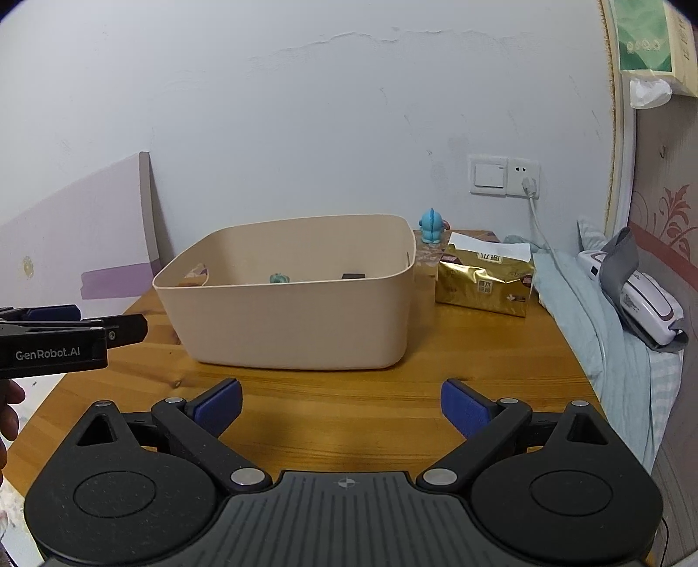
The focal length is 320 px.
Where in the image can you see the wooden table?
(480, 358)

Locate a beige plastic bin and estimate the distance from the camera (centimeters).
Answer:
(288, 323), 31.1 centimeters

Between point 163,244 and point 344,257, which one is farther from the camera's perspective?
point 163,244

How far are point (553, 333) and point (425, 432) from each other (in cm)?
23.3

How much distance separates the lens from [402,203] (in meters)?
0.700

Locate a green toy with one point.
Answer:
(279,278)

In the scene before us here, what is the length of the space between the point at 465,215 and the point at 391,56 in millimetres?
397

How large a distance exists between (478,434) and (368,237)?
16.14 inches

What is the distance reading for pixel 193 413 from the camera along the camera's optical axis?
3.53 inches

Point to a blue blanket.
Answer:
(602, 314)

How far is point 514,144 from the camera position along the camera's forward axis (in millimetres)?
589

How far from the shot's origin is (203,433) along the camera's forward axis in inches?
2.82

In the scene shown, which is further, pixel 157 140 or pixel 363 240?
pixel 157 140

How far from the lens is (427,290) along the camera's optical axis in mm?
489

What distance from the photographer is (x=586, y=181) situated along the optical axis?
594mm

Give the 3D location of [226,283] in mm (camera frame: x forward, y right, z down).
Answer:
(497, -193, -37)

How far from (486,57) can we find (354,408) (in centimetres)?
71.8

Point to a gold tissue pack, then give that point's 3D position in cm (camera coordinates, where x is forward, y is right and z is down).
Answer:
[484,279], at (39.7, 18.0, -3.5)

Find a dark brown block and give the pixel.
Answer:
[352,276]

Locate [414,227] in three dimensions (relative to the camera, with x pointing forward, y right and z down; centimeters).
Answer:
(72.6, 15.6, -18.1)

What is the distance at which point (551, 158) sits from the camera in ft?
1.924

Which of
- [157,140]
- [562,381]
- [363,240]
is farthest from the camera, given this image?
[157,140]

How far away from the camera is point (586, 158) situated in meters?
0.565
